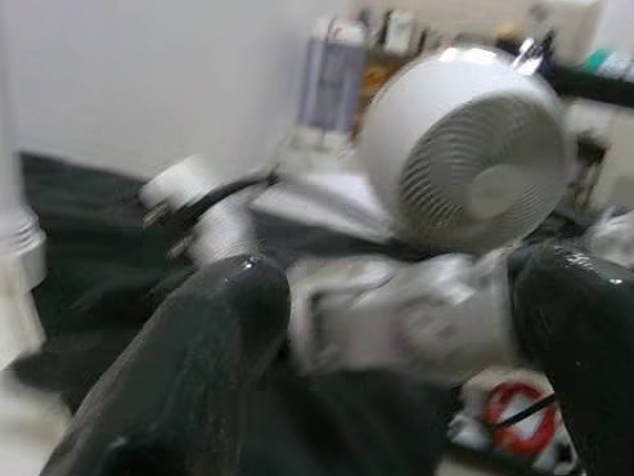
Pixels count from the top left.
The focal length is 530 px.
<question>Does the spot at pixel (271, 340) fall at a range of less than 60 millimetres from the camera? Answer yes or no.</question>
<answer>no</answer>
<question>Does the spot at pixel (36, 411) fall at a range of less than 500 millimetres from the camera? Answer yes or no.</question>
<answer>yes</answer>
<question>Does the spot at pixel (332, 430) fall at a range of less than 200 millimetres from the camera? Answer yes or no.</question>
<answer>no</answer>
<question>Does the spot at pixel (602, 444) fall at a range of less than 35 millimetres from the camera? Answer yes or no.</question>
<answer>no</answer>
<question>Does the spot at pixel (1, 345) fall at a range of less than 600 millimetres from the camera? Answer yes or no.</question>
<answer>yes</answer>
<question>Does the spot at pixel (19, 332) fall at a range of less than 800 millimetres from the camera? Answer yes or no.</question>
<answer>yes</answer>
